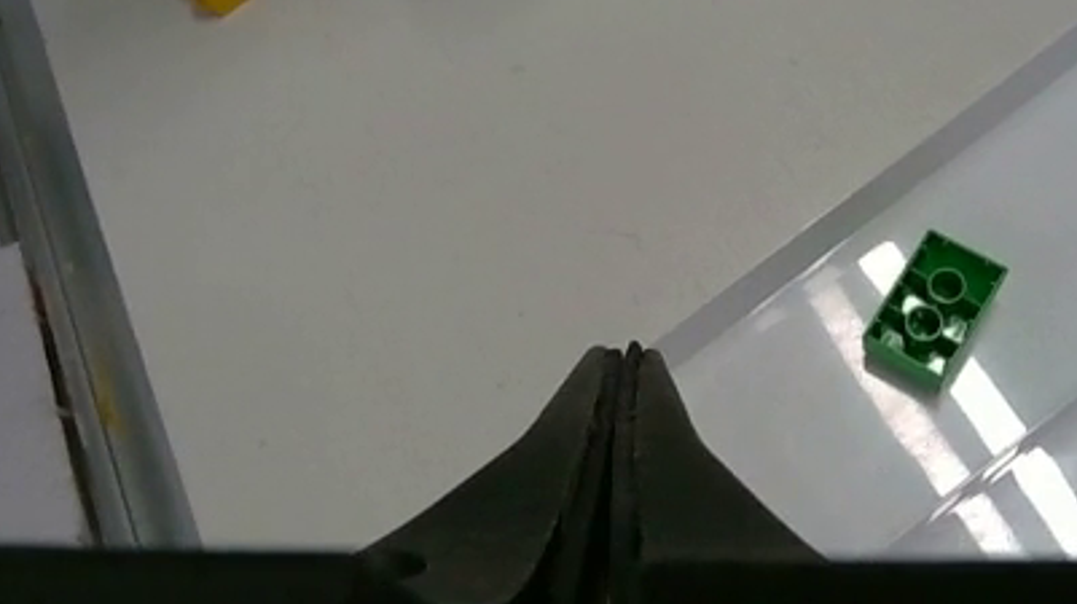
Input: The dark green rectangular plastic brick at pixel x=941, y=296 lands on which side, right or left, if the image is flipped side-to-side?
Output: left
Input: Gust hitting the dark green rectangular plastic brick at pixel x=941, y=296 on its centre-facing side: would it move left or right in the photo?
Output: right
